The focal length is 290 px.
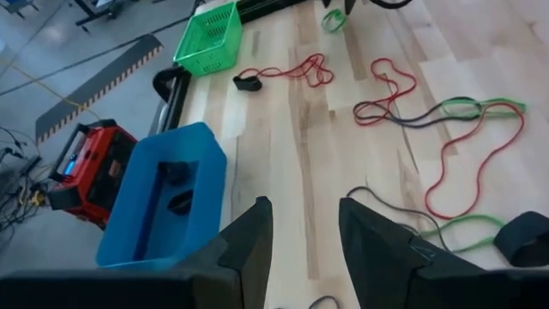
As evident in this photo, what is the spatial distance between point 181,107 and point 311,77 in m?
0.254

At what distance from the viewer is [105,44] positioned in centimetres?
348.5

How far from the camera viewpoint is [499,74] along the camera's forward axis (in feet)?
1.096

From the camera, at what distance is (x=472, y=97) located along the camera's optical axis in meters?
0.331

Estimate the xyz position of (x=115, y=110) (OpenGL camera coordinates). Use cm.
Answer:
(-136.1, 37.3, -249.3)

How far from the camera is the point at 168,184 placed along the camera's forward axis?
44.1 cm

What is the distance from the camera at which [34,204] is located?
215.6cm

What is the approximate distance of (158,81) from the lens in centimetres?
59.0

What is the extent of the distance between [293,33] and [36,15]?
6066 millimetres

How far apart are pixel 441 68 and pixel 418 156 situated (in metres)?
0.139

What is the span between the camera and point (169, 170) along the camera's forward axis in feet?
1.453

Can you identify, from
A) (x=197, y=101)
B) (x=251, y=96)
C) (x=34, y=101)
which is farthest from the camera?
(x=34, y=101)

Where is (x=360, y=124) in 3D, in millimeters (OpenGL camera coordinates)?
(111, 39, -372)

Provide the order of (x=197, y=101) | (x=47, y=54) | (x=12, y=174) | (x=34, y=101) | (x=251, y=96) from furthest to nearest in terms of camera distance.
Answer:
(x=47, y=54) → (x=34, y=101) → (x=12, y=174) → (x=197, y=101) → (x=251, y=96)

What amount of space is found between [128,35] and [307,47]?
140.69 inches

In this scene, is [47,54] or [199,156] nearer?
[199,156]

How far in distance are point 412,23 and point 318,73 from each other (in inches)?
6.30

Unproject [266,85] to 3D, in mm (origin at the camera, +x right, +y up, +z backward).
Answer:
(-14, 118, -493)

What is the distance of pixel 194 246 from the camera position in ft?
1.011

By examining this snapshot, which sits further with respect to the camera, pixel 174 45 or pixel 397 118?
pixel 174 45

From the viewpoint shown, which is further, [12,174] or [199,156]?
[12,174]

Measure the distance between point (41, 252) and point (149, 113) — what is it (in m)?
1.143

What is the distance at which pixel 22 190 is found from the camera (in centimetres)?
233.9
